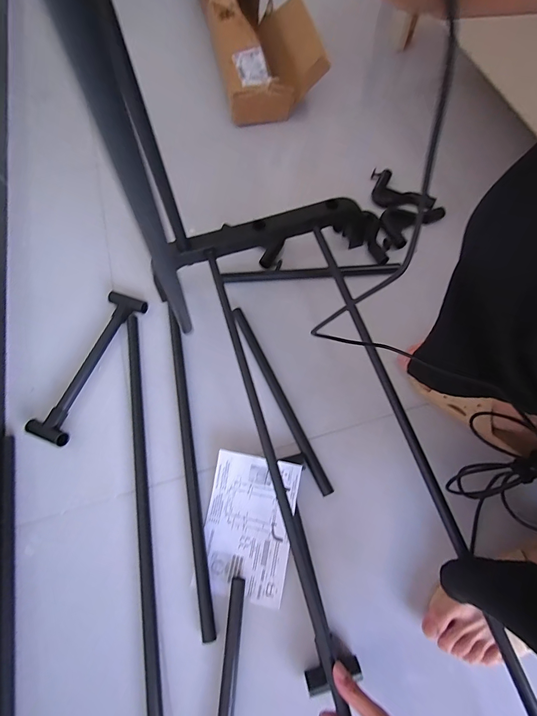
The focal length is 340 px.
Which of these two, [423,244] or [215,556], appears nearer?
[215,556]

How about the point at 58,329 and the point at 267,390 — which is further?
the point at 58,329

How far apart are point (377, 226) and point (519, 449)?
1.664 ft

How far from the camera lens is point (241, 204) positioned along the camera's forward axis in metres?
1.018

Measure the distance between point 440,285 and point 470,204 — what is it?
0.254 metres

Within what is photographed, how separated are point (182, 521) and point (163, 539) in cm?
3.9

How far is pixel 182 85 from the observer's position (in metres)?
0.795

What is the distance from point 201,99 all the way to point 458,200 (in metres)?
0.677

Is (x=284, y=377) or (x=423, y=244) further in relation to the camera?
(x=423, y=244)

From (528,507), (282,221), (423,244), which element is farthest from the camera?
(423,244)

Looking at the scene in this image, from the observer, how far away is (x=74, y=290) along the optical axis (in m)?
0.725

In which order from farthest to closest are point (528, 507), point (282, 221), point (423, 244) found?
point (423, 244) → point (282, 221) → point (528, 507)

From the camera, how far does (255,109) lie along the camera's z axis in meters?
0.862

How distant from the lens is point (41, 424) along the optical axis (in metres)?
0.605

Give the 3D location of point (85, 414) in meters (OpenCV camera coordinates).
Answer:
(-0.340, 0.105, 0.637)

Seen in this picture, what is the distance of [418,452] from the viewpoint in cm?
48.1

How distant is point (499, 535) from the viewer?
0.526 meters

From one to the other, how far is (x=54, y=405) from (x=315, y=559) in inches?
20.43

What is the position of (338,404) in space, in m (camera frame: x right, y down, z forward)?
(0.125, 0.085, 0.619)

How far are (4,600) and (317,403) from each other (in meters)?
0.586

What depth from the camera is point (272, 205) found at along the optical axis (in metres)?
1.037

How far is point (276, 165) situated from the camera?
967mm

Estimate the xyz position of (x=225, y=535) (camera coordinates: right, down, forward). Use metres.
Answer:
(-0.068, 0.281, 0.543)
